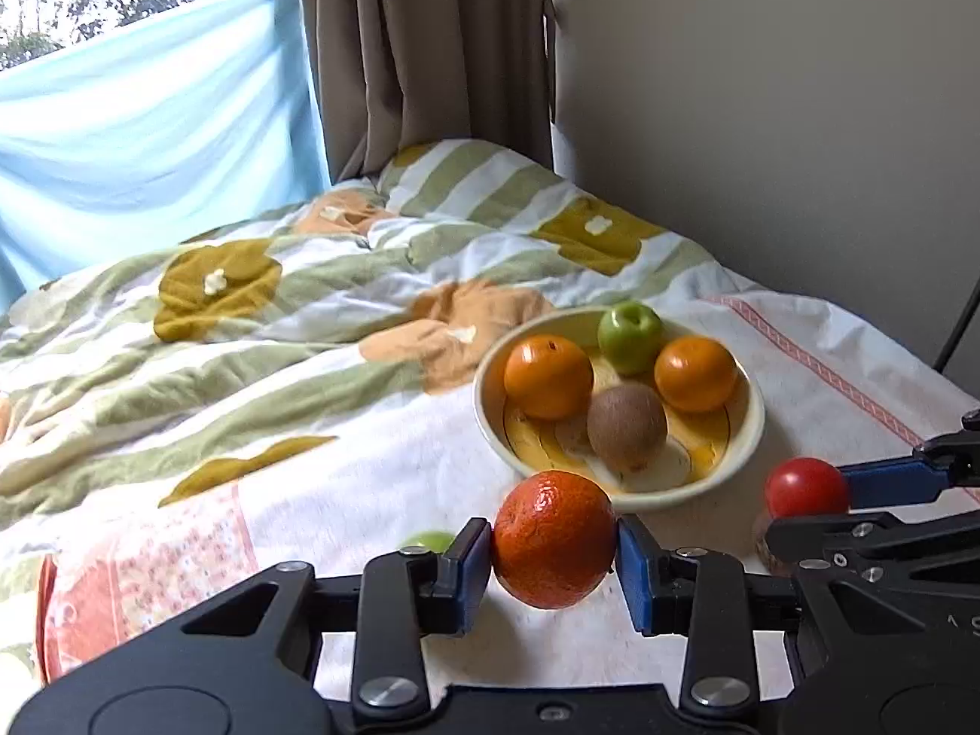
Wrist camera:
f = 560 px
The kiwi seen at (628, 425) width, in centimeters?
5.0 cm.
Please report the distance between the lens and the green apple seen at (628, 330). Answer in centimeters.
40.5 cm.
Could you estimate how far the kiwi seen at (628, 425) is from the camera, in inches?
13.5 in.
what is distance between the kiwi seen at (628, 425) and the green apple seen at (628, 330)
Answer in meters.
0.092 m.
